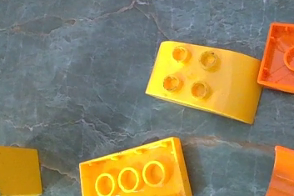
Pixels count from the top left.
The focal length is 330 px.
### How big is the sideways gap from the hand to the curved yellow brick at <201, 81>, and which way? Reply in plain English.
The side-to-side move that centers the gripper on the curved yellow brick at <201, 81> is 0.03 m right.

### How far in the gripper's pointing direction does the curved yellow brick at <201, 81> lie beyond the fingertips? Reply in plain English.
Looking down the gripper's axis, the fingertips are behind the curved yellow brick at <201, 81> by 0.08 m.

